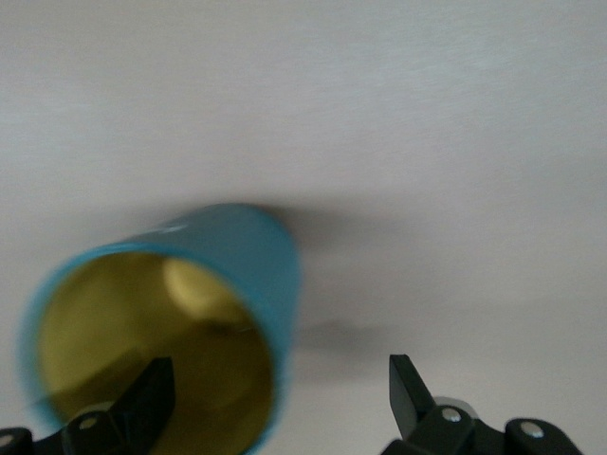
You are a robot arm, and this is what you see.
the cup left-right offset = 4.6 cm to the left
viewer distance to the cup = 19.7 cm
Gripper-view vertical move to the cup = up
